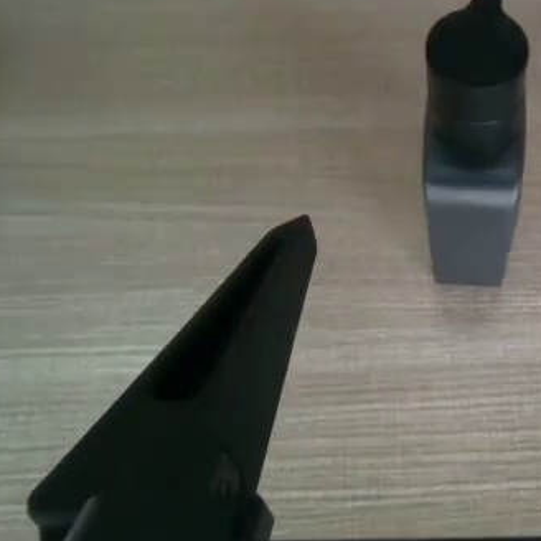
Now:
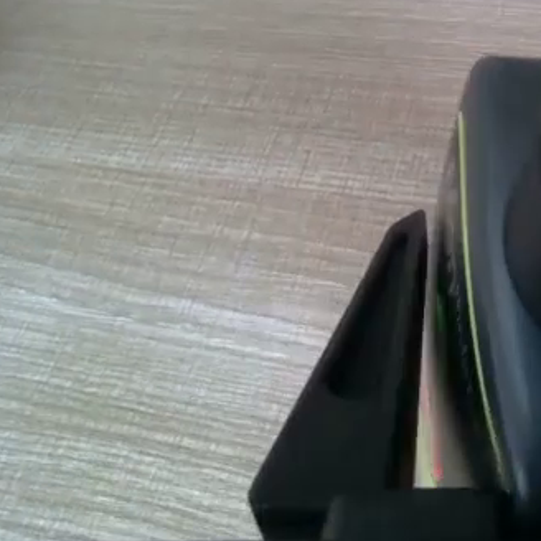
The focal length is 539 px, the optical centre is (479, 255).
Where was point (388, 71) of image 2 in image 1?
[270, 48]
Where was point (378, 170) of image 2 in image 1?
[279, 110]
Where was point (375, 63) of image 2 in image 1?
[260, 44]
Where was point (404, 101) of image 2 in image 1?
[286, 66]
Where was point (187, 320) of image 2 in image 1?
[181, 214]
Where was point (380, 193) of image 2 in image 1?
[283, 123]
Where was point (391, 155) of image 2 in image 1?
[285, 100]
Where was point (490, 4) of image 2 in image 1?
out of view
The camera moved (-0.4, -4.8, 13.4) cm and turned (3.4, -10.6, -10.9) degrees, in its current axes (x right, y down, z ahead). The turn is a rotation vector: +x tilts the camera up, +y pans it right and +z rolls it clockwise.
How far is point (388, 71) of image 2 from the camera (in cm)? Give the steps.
In image 1: (270, 48)
Lens distortion: small
Corrected for the turn = (270, 48) rotated by (-3.4, 10.6, 10.9) degrees = (417, 68)
Parallax in x = 417 - 388 = 29 px
Pixels from centre = 417 - 479 = -62 px
Depth = (focal length · move right - pixels from centre · move ahead) / parallax = (539 · (-0.4) - (-62) · 13.4) / 29 = (-215.6 - (-830.8)) / 29 = 615.2 / 29 = 21.2 cm
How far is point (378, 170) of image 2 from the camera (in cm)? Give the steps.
In image 1: (279, 110)
Lens distortion: small
Corrected for the turn = (279, 110) rotated by (-3.4, 10.6, 10.9) degrees = (414, 125)
Parallax in y = 125 - 170 = -45 px
Pixels from centre = 125 - 255 = -130 px
Depth = (focal length · move down - pixels from centre · move ahead) / parallax = (539 · (-4.8) - (-130) · 13.4) / (-45) = (-2587.2 - (-1742)) / (-45) = -845.2 / (-45) = 18.8 cm
